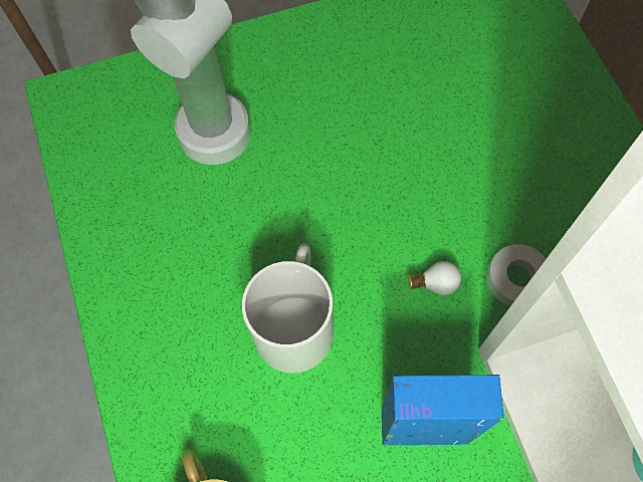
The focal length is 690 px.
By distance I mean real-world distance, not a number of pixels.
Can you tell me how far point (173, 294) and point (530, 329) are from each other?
385mm

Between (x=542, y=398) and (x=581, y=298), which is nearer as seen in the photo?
(x=581, y=298)

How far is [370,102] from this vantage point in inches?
34.01

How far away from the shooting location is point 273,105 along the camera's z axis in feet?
2.836

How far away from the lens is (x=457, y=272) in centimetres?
73.6

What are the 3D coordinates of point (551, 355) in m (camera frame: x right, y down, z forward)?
(0.243, 0.122, 0.714)

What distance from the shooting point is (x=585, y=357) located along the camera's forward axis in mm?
712

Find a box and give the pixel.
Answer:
[440, 409]

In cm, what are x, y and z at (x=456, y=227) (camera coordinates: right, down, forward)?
(15.8, -1.6, 79.3)

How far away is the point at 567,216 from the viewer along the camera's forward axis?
796 millimetres

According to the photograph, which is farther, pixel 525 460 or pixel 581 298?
pixel 525 460

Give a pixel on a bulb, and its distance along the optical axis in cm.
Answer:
(437,278), 73.3 cm

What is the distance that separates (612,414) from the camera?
68.9 centimetres

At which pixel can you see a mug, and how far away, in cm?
(289, 313), 75.2 cm

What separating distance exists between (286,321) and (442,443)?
207 mm

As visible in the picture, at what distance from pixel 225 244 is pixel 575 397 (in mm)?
414

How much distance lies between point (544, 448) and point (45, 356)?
116.6cm

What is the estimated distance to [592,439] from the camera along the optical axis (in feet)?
2.230

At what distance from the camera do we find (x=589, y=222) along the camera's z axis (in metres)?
0.414
